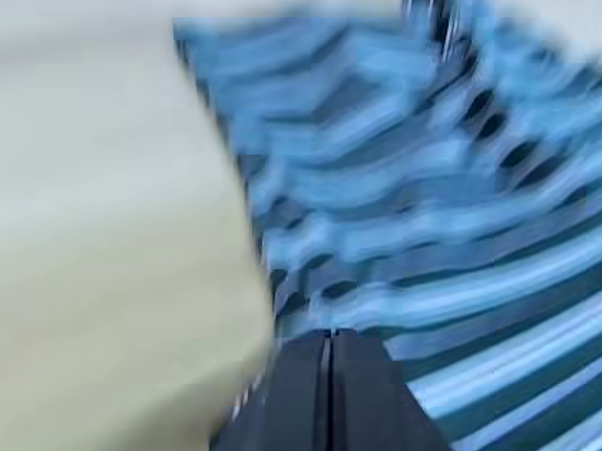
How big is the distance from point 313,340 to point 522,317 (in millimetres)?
133

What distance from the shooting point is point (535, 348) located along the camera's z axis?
169 mm

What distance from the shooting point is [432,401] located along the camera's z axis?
149 mm

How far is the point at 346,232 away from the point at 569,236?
0.367 ft

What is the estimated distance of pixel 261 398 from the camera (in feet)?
0.218

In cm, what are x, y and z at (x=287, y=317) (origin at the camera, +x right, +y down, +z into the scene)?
(-0.5, 3.6, 16.8)

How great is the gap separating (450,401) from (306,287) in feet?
0.229

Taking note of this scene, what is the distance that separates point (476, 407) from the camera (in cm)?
15.1

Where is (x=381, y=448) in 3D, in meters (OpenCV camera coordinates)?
(0.011, 0.031, 0.056)

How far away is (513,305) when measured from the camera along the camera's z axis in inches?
7.12

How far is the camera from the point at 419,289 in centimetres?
17.8

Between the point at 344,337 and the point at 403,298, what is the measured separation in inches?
3.86

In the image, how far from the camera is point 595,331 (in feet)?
0.579

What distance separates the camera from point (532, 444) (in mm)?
146

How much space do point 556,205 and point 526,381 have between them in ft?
0.351

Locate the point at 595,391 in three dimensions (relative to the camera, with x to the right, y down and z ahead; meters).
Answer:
(0.117, 0.066, 0.161)

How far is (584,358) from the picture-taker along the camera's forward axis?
16.8 cm

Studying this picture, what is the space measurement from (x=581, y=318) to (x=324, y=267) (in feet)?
0.373
